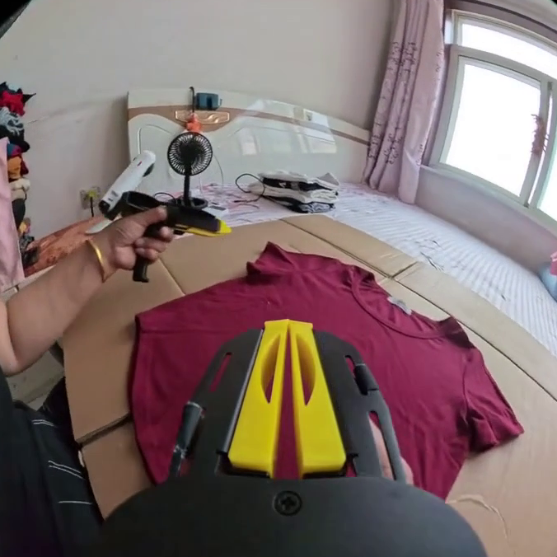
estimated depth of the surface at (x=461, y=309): 63.9 cm
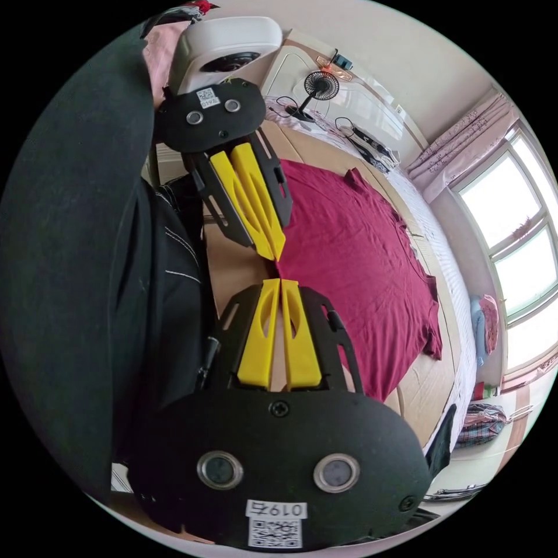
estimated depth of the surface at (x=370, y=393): 23.7 cm
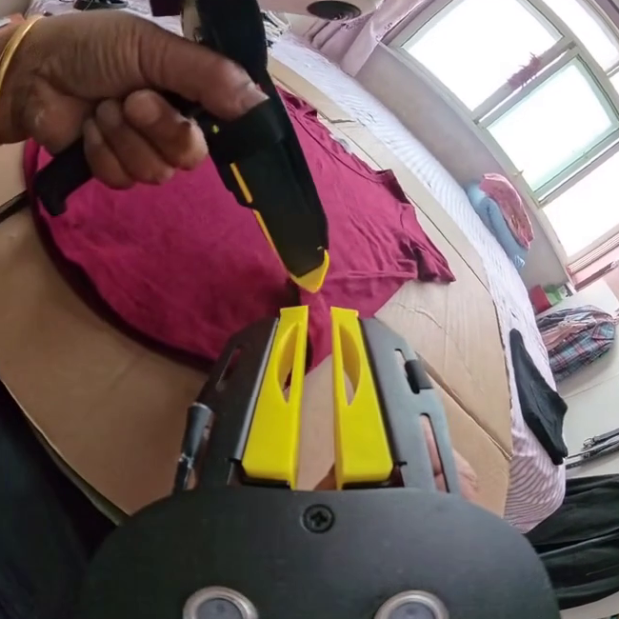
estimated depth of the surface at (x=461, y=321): 54.6 cm
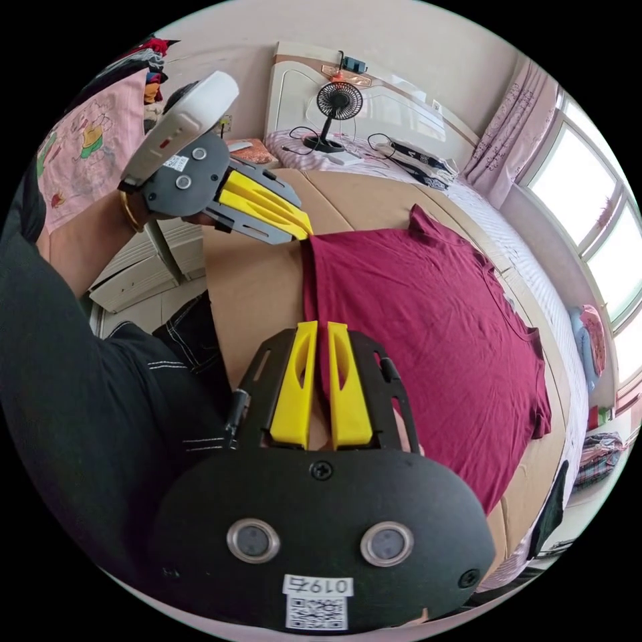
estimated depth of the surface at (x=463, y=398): 25.2 cm
